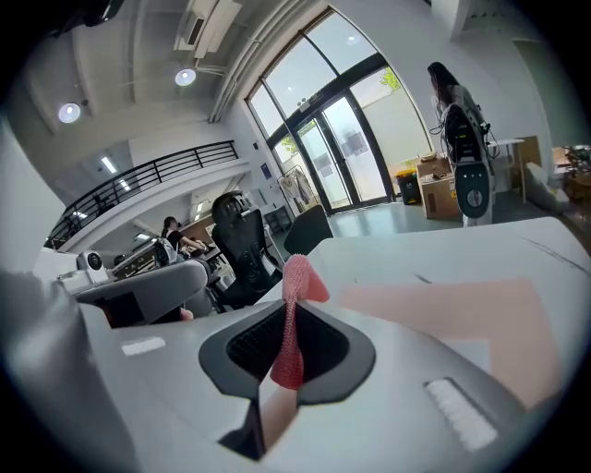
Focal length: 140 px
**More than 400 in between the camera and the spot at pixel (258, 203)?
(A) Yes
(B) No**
(B)

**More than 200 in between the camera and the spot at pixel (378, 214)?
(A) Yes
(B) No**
(B)

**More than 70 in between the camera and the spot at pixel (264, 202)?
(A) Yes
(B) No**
(A)

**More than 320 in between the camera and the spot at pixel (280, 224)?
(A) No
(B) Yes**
(A)

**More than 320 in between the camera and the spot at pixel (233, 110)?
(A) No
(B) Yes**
(A)

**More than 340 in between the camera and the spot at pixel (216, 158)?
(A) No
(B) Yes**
(A)

